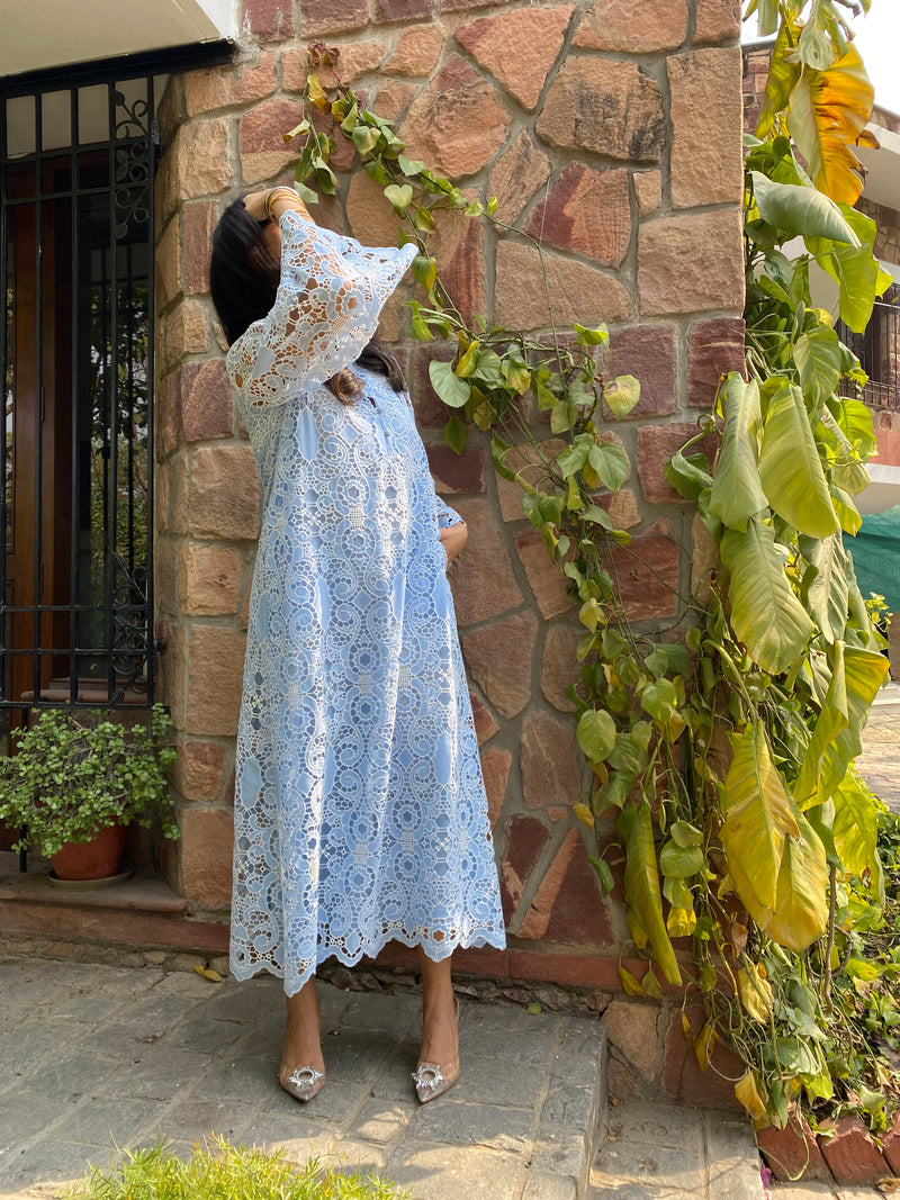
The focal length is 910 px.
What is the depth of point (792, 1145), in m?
1.905
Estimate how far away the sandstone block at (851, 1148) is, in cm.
190.3
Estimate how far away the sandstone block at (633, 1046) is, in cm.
207.0
